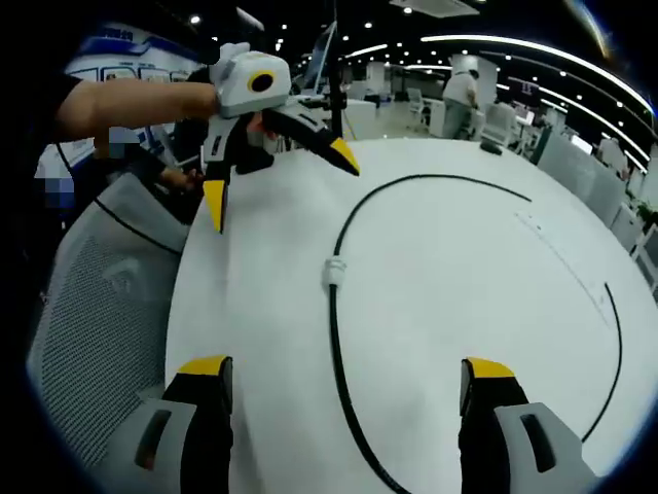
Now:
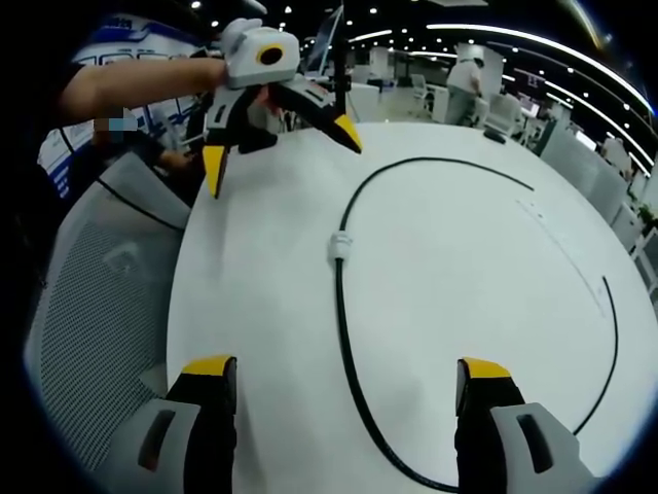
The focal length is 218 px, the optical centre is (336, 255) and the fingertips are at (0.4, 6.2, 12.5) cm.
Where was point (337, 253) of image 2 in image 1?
[331, 278]
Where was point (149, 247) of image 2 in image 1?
[148, 266]
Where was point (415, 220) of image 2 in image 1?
[413, 239]
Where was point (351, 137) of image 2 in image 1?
[347, 160]
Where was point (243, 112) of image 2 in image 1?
[240, 137]
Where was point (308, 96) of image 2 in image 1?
[303, 120]
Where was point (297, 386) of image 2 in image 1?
[294, 399]
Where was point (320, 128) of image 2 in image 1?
[315, 152]
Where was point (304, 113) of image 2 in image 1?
[299, 138]
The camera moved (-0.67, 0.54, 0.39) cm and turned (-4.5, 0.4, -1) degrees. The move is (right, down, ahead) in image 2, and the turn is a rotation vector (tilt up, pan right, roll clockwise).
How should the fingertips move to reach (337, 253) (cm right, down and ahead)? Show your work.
Same point in image 1: (331, 278)
Lens distortion: small
With the camera's turn undone = (331, 278) rotated by (4.5, -0.4, 1) degrees = (329, 261)
Parallax in x = 329 - 337 = -8 px, too small to triangulate
Depth: about 21.3 cm
Right of the camera = (x - centre x) * depth / focal length = (337 - 336) * 21.3 / 218 = 0.1 cm
Down from the camera = (y - centre y) * depth / focal length = (253 - 255) * 21.3 / 218 = -0.2 cm
Offset = (right, down, depth) - fingertips = (0.1, -0.2, 21.3) - (0.4, 6.2, 12.5) = (-0.3, -6.4, 8.8) cm
Between the fingers? no
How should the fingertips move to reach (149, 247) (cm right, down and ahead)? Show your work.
Same point in image 1: (148, 266)
Lens distortion: too large to triangulate
Depth: about 20.5 cm
Right of the camera: about -24.3 cm
Down from the camera: about -1.1 cm
Offset = (right, down, depth) - fingertips = (-24.3, -1.1, 20.5) - (0.4, 6.2, 12.5) = (-24.7, -7.3, 8.0) cm
Between the fingers? no
